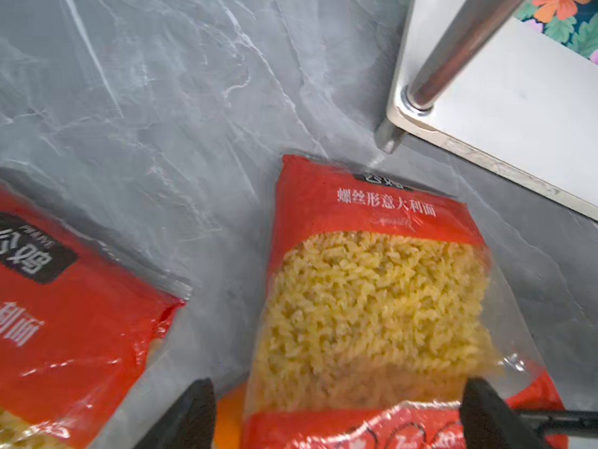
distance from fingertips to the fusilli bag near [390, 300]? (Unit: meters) around 0.116 m
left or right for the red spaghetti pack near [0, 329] left
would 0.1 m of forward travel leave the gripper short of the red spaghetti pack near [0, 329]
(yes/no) no
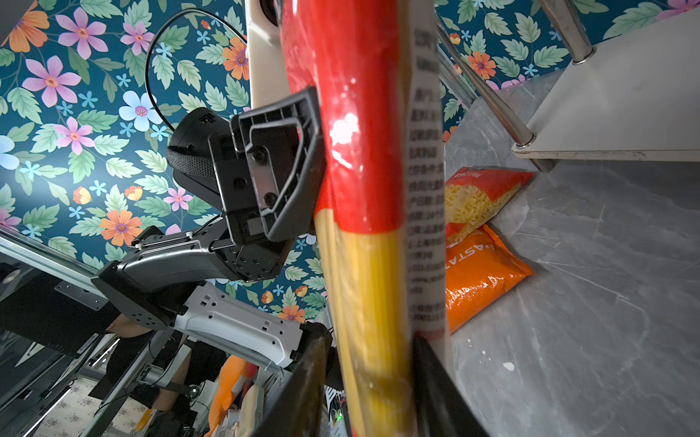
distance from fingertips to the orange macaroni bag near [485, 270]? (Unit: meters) around 0.310 m
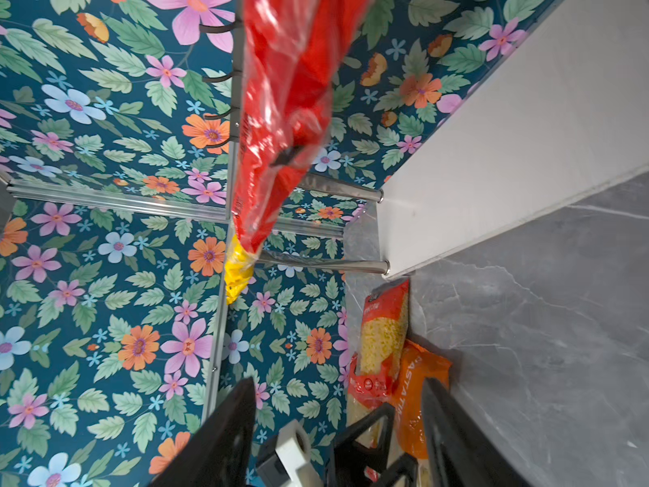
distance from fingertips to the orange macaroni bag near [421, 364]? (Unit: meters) around 0.448 m
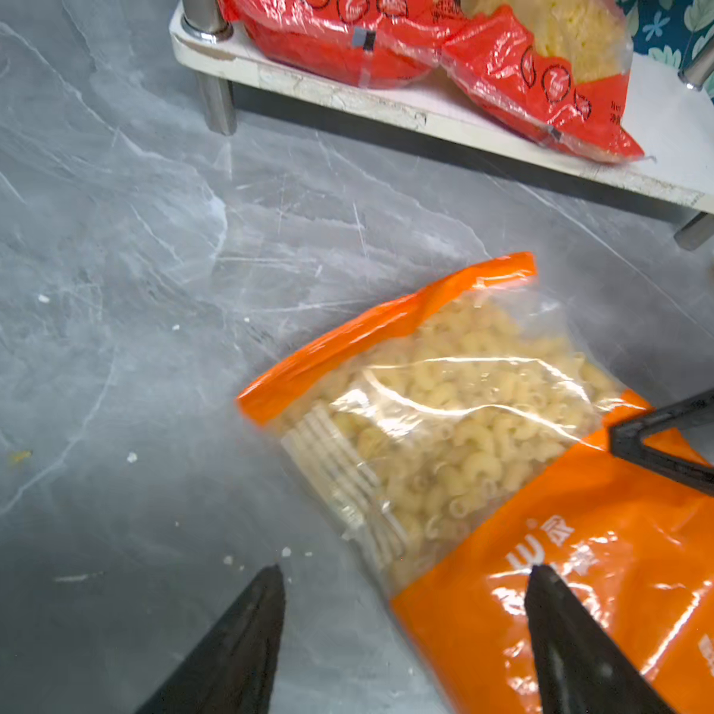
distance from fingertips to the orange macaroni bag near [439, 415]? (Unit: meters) around 0.122 m
